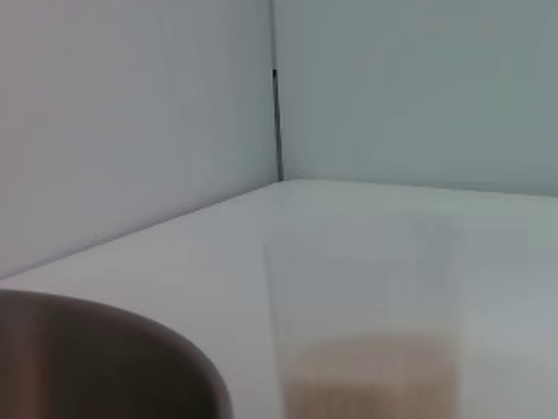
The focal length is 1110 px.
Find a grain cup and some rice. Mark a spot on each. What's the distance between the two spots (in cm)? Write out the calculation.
Grain cup: pixel (361, 346), depth ≈ 35.2 cm
Rice: pixel (368, 401), depth ≈ 35.9 cm
Offset in the image plane ≈ 1.9 cm
Depth offset = 35.9 - 35.2 = 0.7 cm
Total distance = √(offset in the image plane² + depth offset²) = √(1.9² + 0.7²) = 2.0 cm
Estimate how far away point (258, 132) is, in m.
0.86
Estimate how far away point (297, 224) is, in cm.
73.5
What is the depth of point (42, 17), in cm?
66.1
